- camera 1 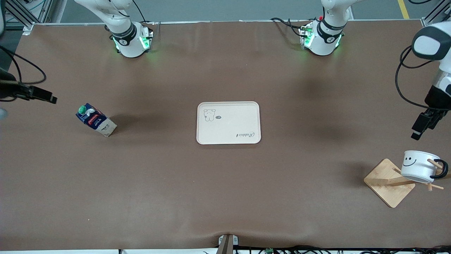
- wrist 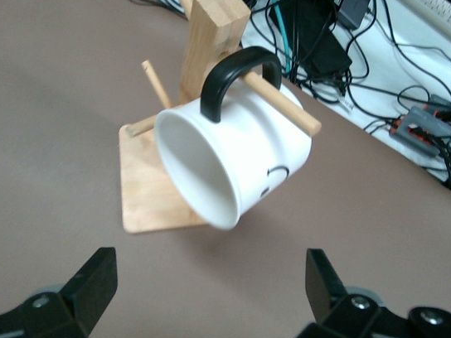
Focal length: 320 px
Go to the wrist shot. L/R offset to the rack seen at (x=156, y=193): 9.8 cm left
